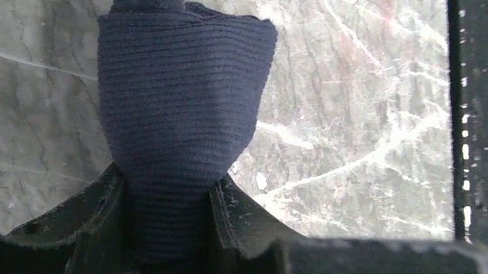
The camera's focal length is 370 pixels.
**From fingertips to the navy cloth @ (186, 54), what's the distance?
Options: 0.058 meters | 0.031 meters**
0.058 meters

